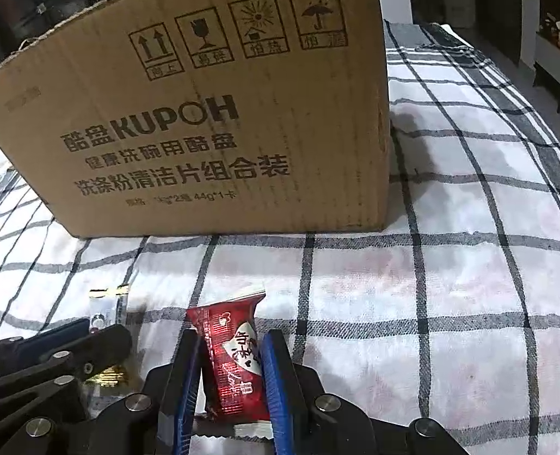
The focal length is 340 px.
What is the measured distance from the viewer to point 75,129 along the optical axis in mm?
146

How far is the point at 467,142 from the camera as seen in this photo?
0.225 meters

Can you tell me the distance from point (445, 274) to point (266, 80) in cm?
12.7

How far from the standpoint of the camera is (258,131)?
5.57 inches

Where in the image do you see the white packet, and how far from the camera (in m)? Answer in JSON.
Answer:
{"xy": [107, 305], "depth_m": 0.161}

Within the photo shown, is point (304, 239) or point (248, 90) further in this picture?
point (304, 239)

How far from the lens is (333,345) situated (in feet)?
0.481

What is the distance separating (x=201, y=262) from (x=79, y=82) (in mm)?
122

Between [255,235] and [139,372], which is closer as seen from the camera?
[139,372]

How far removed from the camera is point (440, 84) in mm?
295

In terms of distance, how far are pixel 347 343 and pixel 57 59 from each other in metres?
0.187

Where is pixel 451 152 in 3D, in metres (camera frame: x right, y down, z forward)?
(0.128, -0.056, 0.220)

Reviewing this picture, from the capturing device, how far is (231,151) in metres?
0.151

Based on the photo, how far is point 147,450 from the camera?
61 millimetres

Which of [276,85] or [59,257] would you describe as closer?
[276,85]

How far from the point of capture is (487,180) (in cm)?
19.6

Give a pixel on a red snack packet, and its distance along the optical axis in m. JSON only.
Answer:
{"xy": [233, 359], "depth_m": 0.109}

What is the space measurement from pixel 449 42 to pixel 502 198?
0.321 metres

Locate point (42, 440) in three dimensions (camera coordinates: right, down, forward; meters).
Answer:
(-0.053, 0.049, 0.050)
